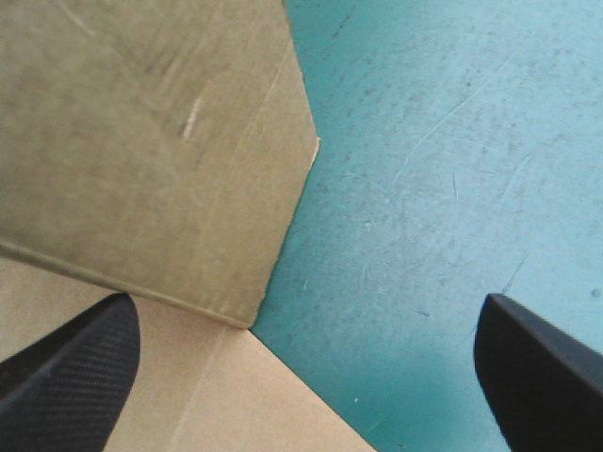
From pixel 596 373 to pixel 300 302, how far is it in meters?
0.152

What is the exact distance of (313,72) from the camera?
261mm

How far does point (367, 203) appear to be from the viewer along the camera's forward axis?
234mm

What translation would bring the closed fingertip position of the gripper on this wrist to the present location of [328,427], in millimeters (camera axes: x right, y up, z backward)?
(11, -65, -83)

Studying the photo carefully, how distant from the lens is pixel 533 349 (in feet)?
0.312

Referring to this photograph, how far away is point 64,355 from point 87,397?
0.046 ft

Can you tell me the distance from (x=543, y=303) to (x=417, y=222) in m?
0.065

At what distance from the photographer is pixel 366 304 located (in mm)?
219

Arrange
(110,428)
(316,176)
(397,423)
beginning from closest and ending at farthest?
1. (110,428)
2. (397,423)
3. (316,176)

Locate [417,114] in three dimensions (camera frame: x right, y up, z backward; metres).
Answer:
(0.062, 0.047, -0.246)

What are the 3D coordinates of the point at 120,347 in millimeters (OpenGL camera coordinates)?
(-43, -34, -111)

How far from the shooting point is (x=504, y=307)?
4.27 inches

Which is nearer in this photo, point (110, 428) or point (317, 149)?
point (110, 428)

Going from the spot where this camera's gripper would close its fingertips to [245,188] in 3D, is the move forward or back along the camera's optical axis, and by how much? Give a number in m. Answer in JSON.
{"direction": "forward", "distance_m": 0.042}

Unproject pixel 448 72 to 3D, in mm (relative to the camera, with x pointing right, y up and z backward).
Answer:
(79, 70, -251)

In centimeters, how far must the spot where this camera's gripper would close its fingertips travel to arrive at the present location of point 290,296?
10.4

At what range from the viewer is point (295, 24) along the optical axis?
272 mm

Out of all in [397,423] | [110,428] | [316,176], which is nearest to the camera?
[110,428]

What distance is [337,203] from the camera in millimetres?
236

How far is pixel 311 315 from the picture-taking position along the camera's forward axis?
0.221 meters

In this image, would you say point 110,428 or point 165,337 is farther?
point 165,337

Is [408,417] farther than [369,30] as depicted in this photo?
No

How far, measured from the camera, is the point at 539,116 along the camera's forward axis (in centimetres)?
23.7

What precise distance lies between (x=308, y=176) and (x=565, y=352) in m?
0.167

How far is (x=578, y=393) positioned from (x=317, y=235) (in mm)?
157

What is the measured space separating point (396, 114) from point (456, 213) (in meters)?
0.061

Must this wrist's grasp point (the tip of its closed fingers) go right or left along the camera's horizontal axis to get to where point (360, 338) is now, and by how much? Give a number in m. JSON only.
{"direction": "right", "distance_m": 0.026}
